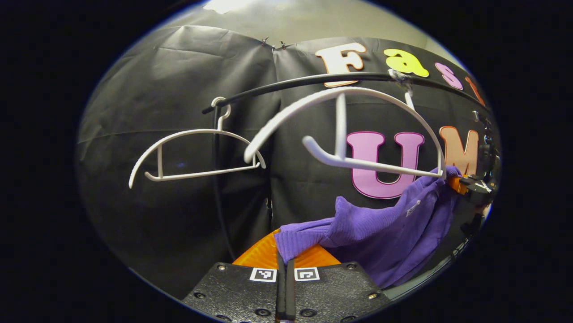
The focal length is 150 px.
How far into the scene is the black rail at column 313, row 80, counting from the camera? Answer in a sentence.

Relative to the camera, the black rail at column 313, row 80 sits at a depth of 0.189 m.

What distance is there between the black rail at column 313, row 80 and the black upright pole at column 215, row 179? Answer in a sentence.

The distance from the black rail at column 313, row 80 to the black upright pole at column 215, row 179 is 0.283 m.

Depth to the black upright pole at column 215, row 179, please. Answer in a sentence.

From the viewpoint of this photo, the black upright pole at column 215, row 179 is 0.275 m away.

